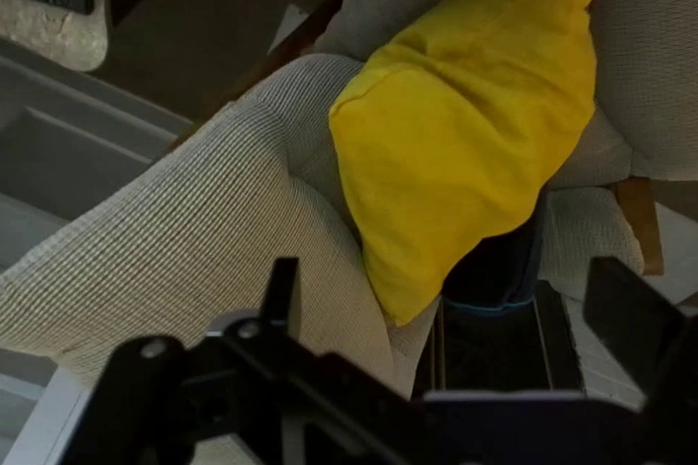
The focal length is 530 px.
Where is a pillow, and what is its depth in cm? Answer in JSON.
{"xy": [467, 115], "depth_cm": 48.6}
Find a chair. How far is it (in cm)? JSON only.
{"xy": [226, 224], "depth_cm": 49.0}
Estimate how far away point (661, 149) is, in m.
0.87
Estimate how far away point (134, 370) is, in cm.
10.0
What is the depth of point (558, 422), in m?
0.09
